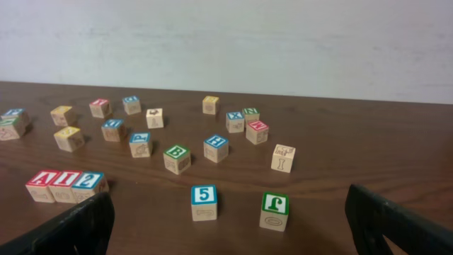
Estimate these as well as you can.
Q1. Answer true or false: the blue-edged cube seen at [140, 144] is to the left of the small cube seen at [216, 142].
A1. True

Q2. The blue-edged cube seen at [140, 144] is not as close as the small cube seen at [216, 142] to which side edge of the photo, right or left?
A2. Right

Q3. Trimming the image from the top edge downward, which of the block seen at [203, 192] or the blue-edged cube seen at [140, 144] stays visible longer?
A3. The block

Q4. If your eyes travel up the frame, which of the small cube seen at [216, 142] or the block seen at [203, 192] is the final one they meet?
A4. The small cube

